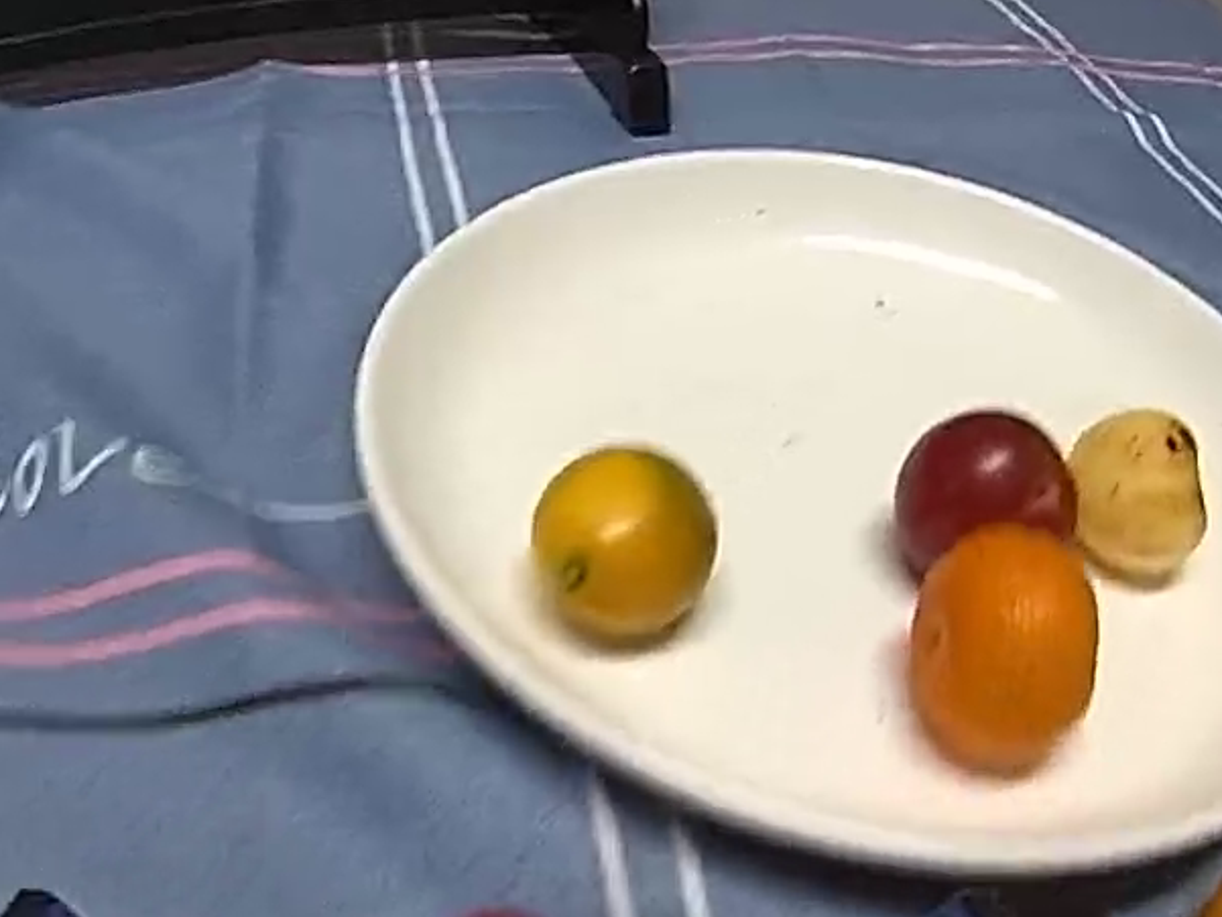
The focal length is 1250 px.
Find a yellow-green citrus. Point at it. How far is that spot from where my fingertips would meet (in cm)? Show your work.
Where the fingertips would meet: pixel (494, 893), depth ≈ 13.1 cm
Yellow-green citrus: pixel (625, 543), depth ≈ 24.4 cm
Ahead = object depth − fingertip depth = 24.4 − 13.1 = 11.3 cm
Right of the fingertips ≈ 2.5 cm
Down from the fingertips ≈ -3.9 cm
Straight-line distance = √(ahead² + right² + down²) = √(11.3² + 2.5² + (-3.9)²) = 12.2 cm
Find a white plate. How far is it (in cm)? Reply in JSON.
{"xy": [828, 259], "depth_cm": 36.9}
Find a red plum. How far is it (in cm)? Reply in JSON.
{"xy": [981, 493], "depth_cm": 25.7}
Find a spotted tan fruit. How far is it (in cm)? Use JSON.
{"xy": [1143, 493], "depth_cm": 26.4}
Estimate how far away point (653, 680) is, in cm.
25.7
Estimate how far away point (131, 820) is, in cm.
23.5
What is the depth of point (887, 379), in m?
0.337
